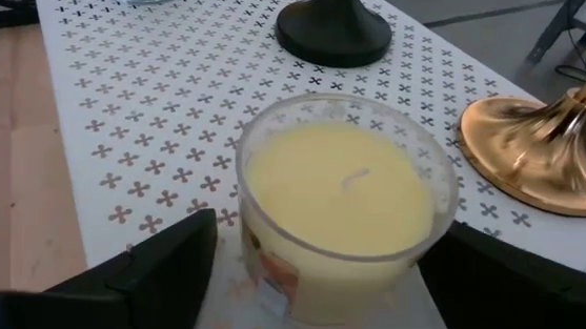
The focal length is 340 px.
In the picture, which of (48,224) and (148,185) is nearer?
(148,185)

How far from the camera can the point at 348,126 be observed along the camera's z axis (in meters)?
0.10

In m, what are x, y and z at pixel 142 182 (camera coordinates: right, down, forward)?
(-0.054, 0.006, 0.120)

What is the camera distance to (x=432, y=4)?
8.603ft

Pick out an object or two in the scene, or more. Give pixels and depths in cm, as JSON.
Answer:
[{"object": "black holder", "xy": [334, 34], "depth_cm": 18.1}, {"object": "yellow cup", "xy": [339, 213], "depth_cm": 7.6}]

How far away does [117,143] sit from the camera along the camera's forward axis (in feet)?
0.43

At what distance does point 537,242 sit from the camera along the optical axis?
0.12 meters

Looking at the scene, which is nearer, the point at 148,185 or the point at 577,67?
the point at 148,185

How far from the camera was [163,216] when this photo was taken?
4.42 inches

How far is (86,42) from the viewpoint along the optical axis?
17.5 centimetres

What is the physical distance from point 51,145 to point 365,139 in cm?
31.8

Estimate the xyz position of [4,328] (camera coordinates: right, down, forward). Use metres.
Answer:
(-0.031, 0.017, 0.035)

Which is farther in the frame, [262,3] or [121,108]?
[262,3]

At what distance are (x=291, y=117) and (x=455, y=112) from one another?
4.21 inches

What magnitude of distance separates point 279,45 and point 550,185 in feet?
0.47

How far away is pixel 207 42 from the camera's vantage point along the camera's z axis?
186 mm

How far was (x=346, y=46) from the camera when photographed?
0.588ft

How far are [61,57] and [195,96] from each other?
2.98 inches
